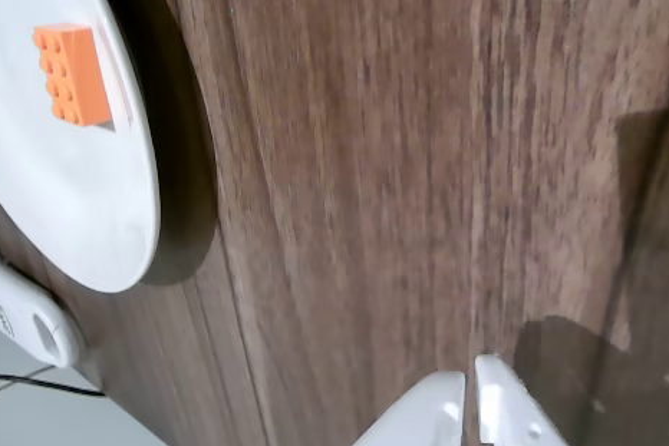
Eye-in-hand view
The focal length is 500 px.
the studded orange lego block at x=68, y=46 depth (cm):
15.2
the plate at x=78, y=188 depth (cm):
20.0
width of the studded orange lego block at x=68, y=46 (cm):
1.6
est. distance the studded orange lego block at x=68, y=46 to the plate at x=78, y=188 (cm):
7.1
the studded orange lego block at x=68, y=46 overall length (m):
0.030
